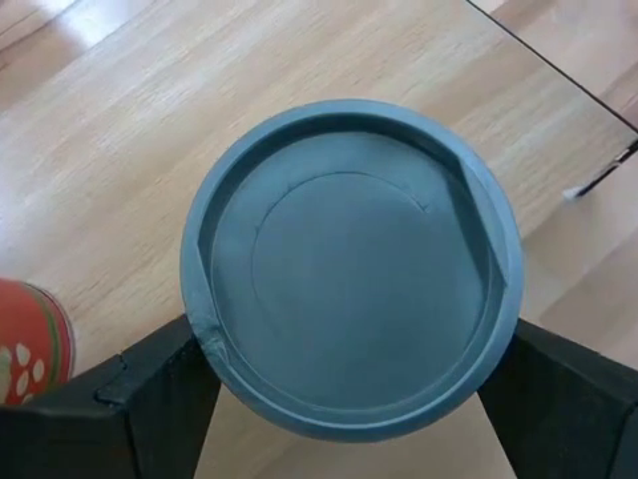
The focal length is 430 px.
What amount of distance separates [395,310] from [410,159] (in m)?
0.032

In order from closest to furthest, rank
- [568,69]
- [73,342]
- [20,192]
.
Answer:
[73,342], [20,192], [568,69]

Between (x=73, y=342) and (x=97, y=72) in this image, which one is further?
(x=97, y=72)

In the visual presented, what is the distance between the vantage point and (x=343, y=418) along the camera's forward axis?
82mm

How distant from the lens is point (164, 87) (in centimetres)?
19.2

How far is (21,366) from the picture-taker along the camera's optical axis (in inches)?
5.20

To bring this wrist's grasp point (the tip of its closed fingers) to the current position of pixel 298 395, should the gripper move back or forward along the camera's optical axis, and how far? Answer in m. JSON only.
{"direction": "back", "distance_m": 0.025}

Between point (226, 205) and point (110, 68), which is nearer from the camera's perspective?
point (226, 205)

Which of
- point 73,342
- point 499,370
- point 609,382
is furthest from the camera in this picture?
point 73,342

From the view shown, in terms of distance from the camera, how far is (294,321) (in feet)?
0.289

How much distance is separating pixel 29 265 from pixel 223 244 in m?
0.128

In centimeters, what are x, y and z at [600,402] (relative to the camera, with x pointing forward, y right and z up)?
(6.3, 4.1, -2.4)

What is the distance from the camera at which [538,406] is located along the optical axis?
7.6cm

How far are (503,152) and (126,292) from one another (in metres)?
0.157

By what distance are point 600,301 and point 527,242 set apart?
0.129 feet

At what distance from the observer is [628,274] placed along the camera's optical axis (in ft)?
0.641

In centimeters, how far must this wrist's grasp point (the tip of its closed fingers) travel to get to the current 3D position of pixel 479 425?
11.1

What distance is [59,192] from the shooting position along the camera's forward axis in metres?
0.180

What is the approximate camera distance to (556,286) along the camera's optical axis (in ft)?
0.644

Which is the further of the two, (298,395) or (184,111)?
(184,111)

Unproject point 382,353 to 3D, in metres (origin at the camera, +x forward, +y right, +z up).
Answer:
(0.086, 0.013, -0.023)

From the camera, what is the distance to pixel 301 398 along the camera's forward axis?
0.085m

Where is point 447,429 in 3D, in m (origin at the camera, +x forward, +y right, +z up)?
(0.182, 0.054, -0.080)

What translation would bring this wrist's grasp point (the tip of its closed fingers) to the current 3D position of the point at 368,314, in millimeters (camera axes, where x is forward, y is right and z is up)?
(-21, 3, 5)

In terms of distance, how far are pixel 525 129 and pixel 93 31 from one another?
0.832ft

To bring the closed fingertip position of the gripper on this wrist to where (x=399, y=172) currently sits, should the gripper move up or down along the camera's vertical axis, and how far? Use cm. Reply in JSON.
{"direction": "up", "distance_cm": 3.4}

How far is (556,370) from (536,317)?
0.442 ft
